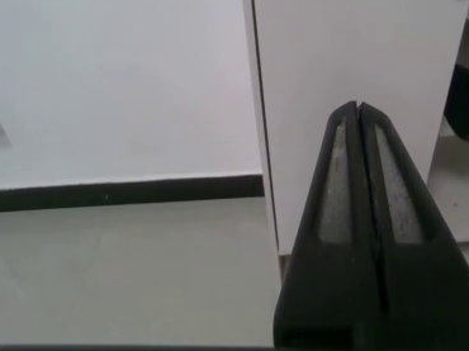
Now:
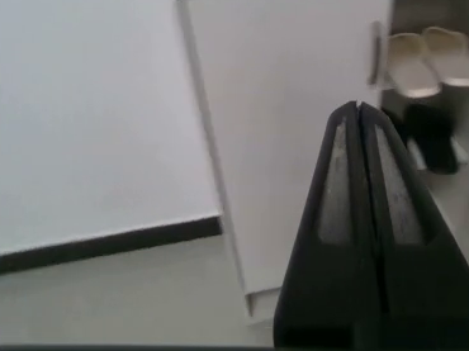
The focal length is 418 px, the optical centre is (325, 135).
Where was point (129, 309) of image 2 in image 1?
[156, 261]
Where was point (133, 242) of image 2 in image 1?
[168, 193]
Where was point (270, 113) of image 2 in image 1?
[334, 14]
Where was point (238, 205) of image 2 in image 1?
[284, 137]
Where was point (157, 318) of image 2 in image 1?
[184, 274]
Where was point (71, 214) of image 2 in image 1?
[108, 153]
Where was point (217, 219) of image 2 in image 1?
[260, 179]
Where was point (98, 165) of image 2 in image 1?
[139, 99]
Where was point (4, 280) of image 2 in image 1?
[38, 216]
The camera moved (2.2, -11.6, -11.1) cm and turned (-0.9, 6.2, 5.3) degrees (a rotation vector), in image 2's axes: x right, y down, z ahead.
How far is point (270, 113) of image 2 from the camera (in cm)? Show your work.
In image 1: (334, 14)
Lens distortion: small
Without the rotation = (334, 14) rotated by (0.9, -6.2, -5.3) degrees = (277, 8)
Disparity in y = 8 - 113 = -105 px
Pixels from centre = 8 - 135 = -127 px
Depth = (focal length * move down - pixels from centre * move ahead) / disparity = (418 * (-11.6) - (-127) * (-11.1)) / (-105) = (-4848.8 - 1409.7) / (-105) = -6258.5 / (-105) = 59.6 cm
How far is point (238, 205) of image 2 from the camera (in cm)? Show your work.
In image 1: (284, 137)
Lens distortion: small
Without the rotation = (284, 137) rotated by (0.9, -6.2, -5.3) degrees = (238, 136)
Disparity in y = 136 - 205 = -69 px
Pixels from centre = 136 - 135 = 1 px
Depth = (focal length * move down - pixels from centre * move ahead) / disparity = (418 * (-11.6) - 1 * (-11.1)) / (-69) = (-4848.8 - (-11.1)) / (-69) = -4837.7 / (-69) = 70.1 cm
